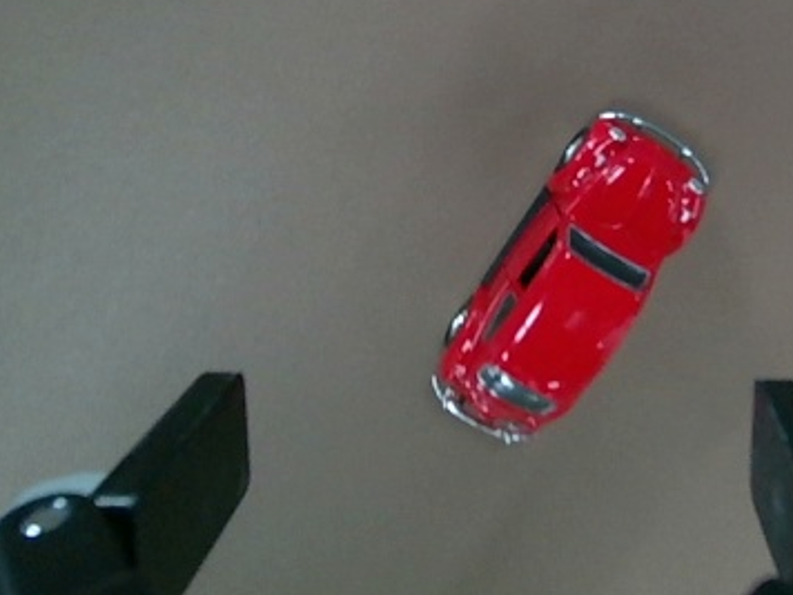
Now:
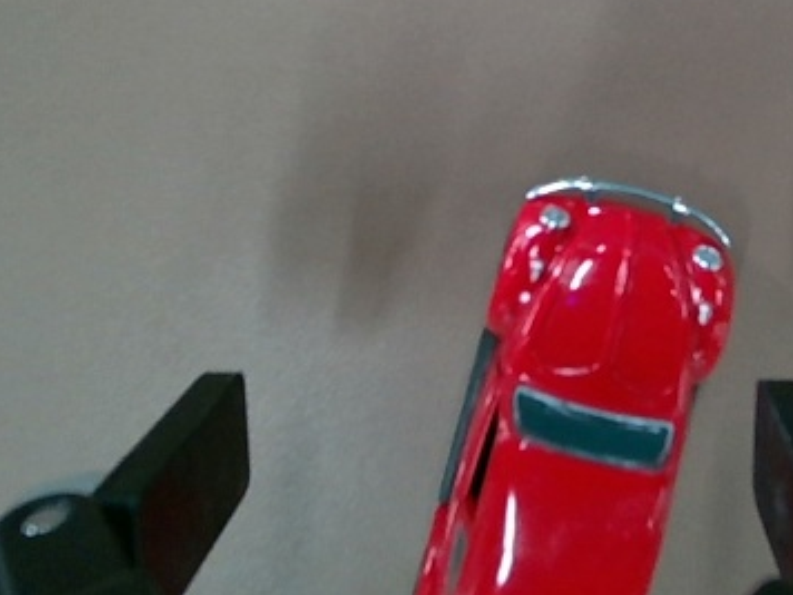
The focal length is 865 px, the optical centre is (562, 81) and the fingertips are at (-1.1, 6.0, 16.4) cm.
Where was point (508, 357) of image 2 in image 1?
[567, 206]
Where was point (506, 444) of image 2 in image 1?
[559, 254]
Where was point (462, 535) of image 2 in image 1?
[512, 301]
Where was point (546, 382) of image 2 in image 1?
[587, 226]
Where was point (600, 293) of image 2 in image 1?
[630, 188]
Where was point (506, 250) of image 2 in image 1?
[573, 145]
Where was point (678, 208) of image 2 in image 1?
[685, 151]
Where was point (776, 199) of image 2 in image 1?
[738, 163]
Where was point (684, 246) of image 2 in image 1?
[684, 175]
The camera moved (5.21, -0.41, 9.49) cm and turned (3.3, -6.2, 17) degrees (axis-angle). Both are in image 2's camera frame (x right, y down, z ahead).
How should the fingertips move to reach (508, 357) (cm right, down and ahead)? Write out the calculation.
Same point in image 1: (567, 206)
Lens distortion: small
Without the rotation = (567, 206) rotated by (-3.3, 6.2, -17) degrees = (705, 237)
Shift in x = 705 - 508 = 197 px
Pixels from centre = 705 - 562 = 143 px
Depth = (focal length · move right - pixels from centre · move ahead) / shift = (865 · 5.21 - 143 · 9.49) / 197 = (4506.65 - 1357.07) / 197 = 3149.58 / 197 = 16.0 cm
Right of the camera = (x - centre x) · depth / focal length = (508 - 562) · 16.0 / 865 = -1.0 cm
Down from the camera = (y - centre y) · depth / focal length = (357 - 81) · 16.0 / 865 = 5.1 cm
From the fingertips = (right, down, depth) - fingertips = (-1.0, 5.1, 16.0) - (-1.1, 6.0, 16.4) = (0.1, -0.9, -0.4) cm
Between the fingers? yes
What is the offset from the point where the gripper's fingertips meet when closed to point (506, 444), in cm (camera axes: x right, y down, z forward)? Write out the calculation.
Same point in image 1: (559, 254)
Lens distortion: small
Without the rotation = (559, 254) rotated by (-3.3, 6.2, -17) degrees = (712, 287)
Shift in x = 712 - 506 = 206 px
Pixels from centre = 712 - 562 = 150 px
Depth = (focal length · move right - pixels from centre · move ahead) / shift = (865 · 5.21 - 150 · 9.49) / 206 = (4506.65 - 1423.5) / 206 = 3083.15 / 206 = 15.0 cm
Right of the camera = (x - centre x) · depth / focal length = (506 - 562) · 15.0 / 865 = -1.0 cm
Down from the camera = (y - centre y) · depth / focal length = (444 - 81) · 15.0 / 865 = 6.3 cm
From the fingertips = (right, down, depth) - fingertips = (-1.0, 6.3, 15.0) - (-1.1, 6.0, 16.4) = (0.1, 0.3, -1.4) cm
Between the fingers? yes
